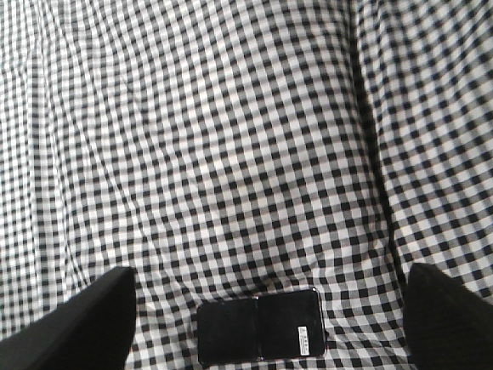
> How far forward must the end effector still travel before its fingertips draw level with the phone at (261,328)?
~0.328 m
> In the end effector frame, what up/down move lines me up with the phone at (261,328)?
0.278 m down
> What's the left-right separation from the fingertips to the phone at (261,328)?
0.012 m to the left
